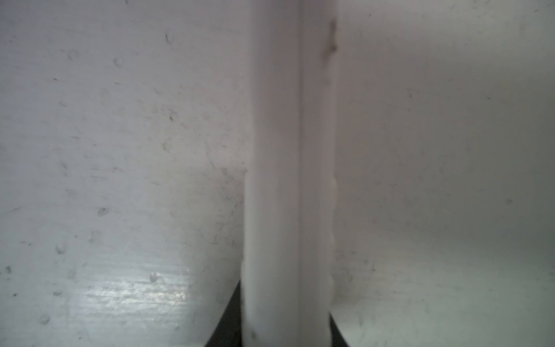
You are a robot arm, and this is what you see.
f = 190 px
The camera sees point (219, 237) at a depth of 9 cm.
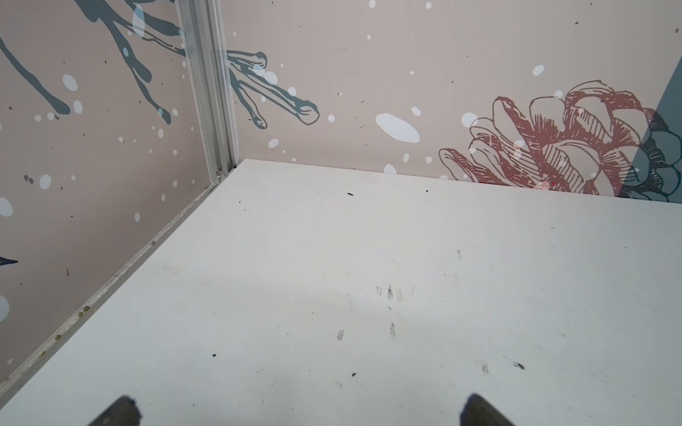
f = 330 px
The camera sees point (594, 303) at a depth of 29 cm.
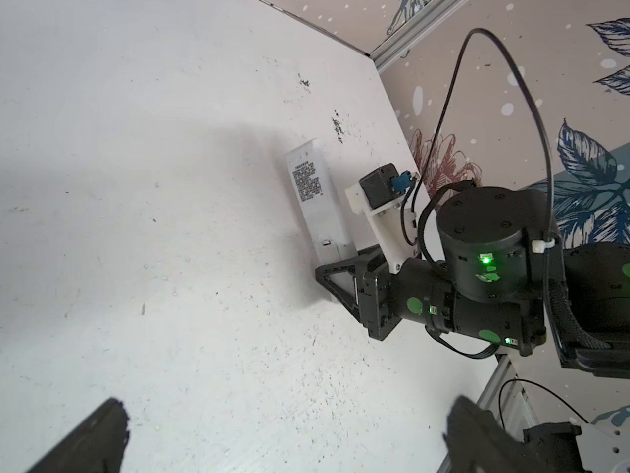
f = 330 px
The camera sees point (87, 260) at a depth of 23 cm.
